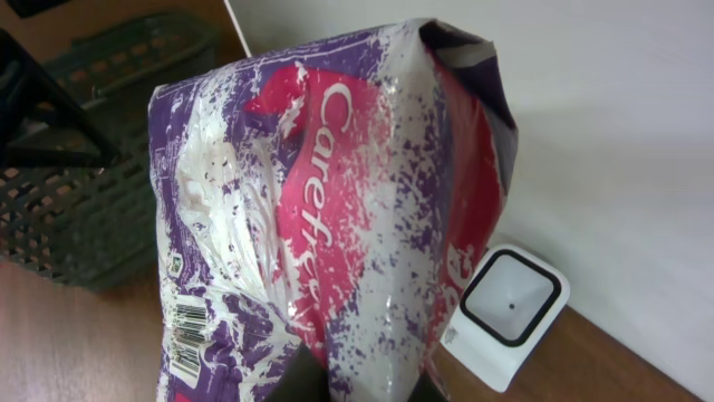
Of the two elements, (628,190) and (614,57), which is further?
(628,190)

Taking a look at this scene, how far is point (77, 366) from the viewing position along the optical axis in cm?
49.2

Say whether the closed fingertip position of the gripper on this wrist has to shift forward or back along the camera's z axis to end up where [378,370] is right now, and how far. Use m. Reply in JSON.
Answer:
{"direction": "back", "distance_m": 0.032}

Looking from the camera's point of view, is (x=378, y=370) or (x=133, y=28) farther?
(x=133, y=28)

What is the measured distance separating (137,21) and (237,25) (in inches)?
10.82

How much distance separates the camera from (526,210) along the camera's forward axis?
0.402m

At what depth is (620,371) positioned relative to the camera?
36.8 cm

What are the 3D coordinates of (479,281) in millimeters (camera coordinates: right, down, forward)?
(133, 87, 384)

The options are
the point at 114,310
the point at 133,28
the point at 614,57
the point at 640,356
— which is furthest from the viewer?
the point at 133,28

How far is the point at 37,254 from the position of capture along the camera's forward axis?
0.487 meters

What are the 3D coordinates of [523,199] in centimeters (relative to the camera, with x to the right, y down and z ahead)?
(18.6, 0.0, 39.5)

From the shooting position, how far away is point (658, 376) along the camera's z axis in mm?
359

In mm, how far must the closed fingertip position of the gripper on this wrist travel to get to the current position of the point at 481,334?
306

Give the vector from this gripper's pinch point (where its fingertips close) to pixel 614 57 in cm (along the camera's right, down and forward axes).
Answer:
(18.0, -13.3, 15.3)

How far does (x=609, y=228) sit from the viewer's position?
0.325 meters

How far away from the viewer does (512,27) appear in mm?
297

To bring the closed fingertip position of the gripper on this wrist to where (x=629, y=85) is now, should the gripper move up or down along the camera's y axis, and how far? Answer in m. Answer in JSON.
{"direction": "up", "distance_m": 0.114}

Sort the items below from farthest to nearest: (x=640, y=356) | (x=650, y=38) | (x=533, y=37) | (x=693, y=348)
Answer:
(x=640, y=356) > (x=693, y=348) > (x=533, y=37) > (x=650, y=38)

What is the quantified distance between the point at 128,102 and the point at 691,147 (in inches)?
21.39

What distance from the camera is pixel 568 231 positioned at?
36.8cm

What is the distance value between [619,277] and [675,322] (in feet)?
0.174

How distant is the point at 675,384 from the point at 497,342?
0.598 feet

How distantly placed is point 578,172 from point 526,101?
0.079m

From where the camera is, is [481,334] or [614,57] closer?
[614,57]

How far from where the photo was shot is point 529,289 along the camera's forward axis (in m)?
0.361

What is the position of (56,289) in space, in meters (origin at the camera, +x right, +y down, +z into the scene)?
(-0.500, 0.151, 0.602)
